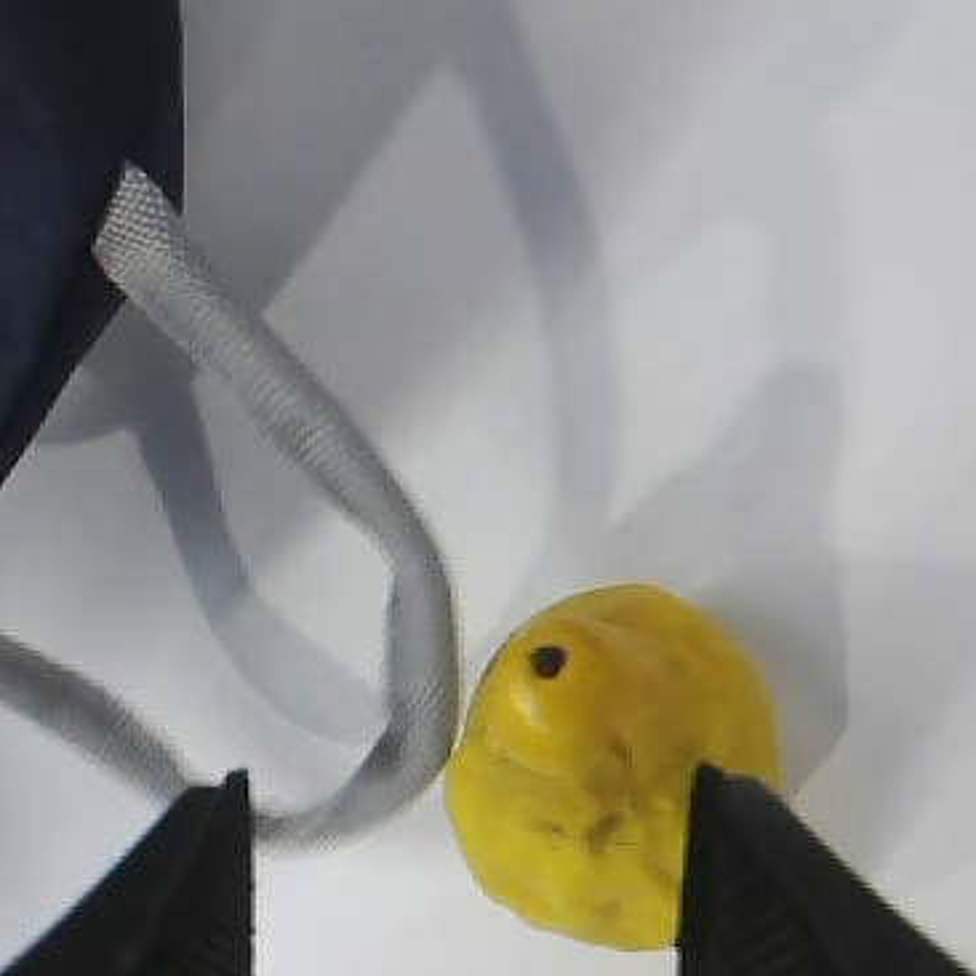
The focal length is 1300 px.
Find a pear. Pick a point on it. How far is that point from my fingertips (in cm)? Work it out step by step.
Where the fingertips would meet: at (460, 865), depth ≈ 12.1 cm
Pear: at (614, 761), depth ≈ 24.3 cm
Ahead = object depth - fingertip depth = 24.3 - 12.1 = 12.2 cm
Right of the fingertips ≈ 2.8 cm
Down from the fingertips ≈ 0.6 cm
Distance = sqrt(ahead^2 + right^2 + down^2) = sqrt(12.2^2 + 2.8^2 + 0.6^2) = 12.5 cm
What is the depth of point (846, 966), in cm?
8.5
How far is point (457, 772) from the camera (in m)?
0.276
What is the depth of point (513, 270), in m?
0.345
